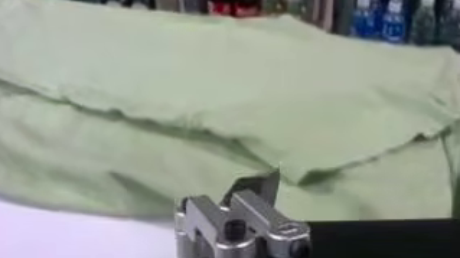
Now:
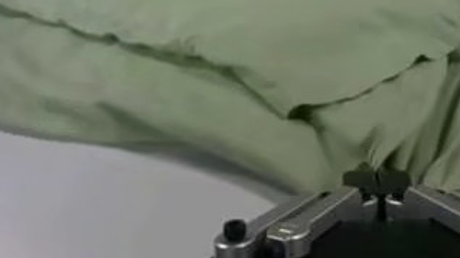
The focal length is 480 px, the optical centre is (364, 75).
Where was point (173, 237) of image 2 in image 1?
out of view
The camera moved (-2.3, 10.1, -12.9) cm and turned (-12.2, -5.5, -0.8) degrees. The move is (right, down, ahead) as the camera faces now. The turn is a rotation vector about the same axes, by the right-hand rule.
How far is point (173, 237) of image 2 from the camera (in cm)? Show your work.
In image 1: out of view, so can't triangulate
Depth ≈ 24.7 cm
